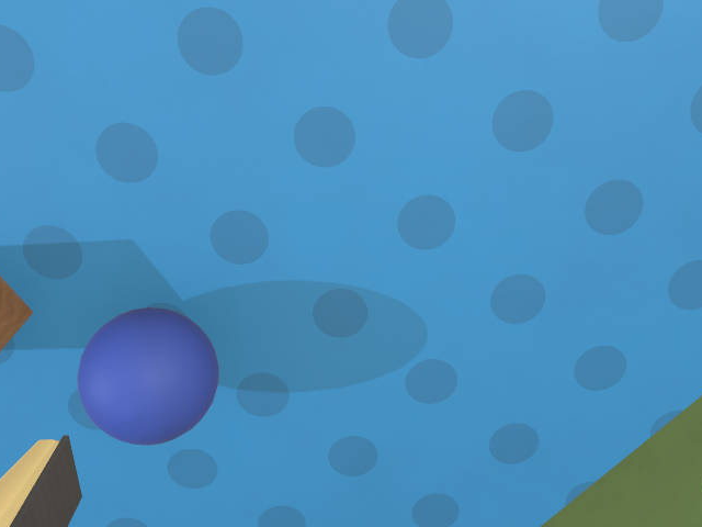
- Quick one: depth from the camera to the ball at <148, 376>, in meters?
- 0.181 meters.
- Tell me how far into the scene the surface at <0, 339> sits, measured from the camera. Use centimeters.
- 19.3 centimeters.
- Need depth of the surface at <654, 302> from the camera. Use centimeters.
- 21.8 centimeters.
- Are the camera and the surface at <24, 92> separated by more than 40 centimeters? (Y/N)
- N.
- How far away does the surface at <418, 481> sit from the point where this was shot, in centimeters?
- 24.4 centimeters.
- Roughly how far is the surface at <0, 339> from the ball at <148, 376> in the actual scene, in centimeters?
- 4.8 centimeters.
